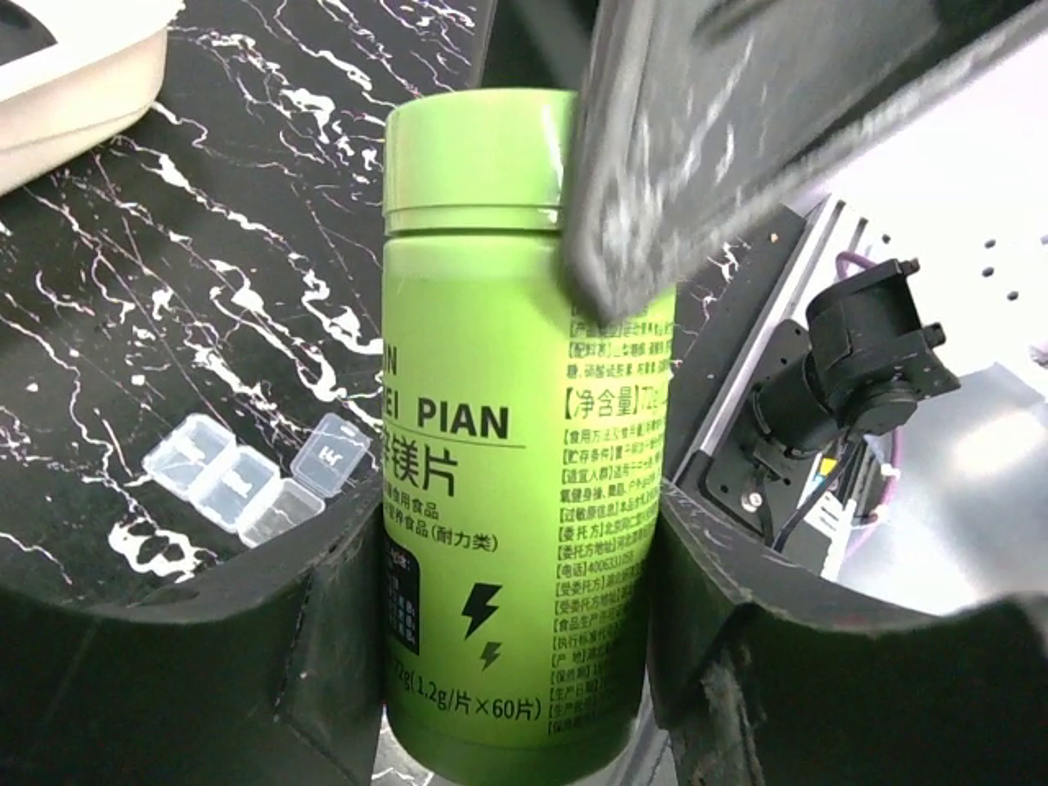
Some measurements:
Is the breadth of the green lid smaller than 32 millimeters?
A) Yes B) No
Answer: A) Yes
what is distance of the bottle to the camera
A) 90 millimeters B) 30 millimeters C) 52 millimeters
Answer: A) 90 millimeters
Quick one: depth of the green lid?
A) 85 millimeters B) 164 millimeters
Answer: A) 85 millimeters
